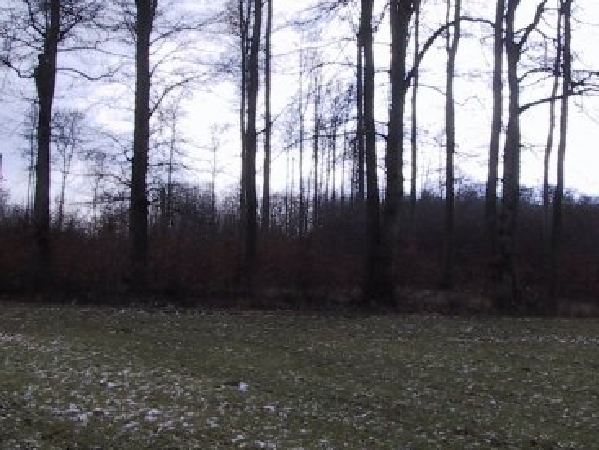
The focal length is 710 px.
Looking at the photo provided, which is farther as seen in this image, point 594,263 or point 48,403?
point 594,263

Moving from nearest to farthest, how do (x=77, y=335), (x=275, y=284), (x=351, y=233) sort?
(x=77, y=335) < (x=275, y=284) < (x=351, y=233)

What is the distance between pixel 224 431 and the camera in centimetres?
594

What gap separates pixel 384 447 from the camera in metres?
5.59

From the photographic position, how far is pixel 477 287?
24064 millimetres

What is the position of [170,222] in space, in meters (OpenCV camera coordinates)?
(-4.47, -0.10, 25.29)

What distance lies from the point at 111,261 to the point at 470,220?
77.9 feet

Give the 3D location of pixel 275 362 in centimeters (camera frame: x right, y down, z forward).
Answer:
(-31, 183, 953)

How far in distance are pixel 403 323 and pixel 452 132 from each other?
44.9ft

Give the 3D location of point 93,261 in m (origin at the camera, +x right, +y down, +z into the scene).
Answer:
(-5.77, 1.02, 20.70)

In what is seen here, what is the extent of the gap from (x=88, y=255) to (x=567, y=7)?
53.1 ft

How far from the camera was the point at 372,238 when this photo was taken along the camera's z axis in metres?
18.0

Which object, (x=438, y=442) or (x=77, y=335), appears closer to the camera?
(x=438, y=442)

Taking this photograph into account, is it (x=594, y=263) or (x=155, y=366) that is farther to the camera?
(x=594, y=263)

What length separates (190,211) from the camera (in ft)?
77.6

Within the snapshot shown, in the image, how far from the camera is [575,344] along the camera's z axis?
39.7 ft

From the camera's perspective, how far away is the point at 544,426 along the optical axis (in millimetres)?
6300

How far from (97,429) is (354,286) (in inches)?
561

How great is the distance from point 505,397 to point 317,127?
10961mm

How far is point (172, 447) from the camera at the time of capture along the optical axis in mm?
5472

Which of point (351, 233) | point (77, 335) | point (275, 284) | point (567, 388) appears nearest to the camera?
point (567, 388)

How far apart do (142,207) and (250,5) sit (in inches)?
428

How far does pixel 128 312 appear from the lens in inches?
630
